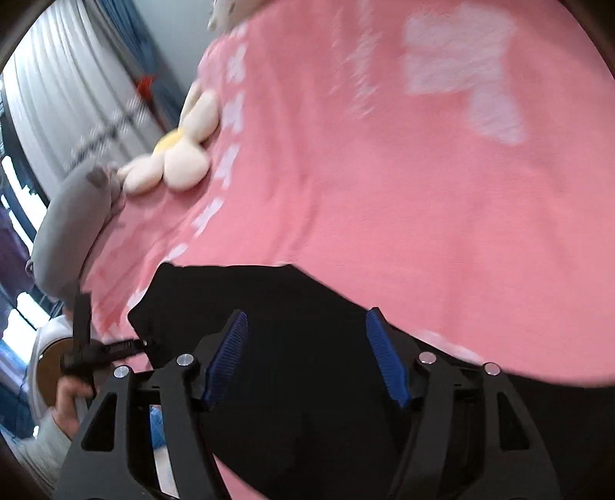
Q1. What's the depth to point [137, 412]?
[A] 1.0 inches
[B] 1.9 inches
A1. B

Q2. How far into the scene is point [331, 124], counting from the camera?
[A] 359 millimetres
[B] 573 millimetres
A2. A

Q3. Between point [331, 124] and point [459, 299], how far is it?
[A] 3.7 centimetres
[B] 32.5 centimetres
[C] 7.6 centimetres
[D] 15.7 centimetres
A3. B

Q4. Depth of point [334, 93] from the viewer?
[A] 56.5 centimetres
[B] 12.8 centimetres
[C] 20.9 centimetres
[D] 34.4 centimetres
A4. D

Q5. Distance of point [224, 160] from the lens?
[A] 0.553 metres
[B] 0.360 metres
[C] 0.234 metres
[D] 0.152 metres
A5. A

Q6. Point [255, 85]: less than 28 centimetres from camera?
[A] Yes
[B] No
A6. B

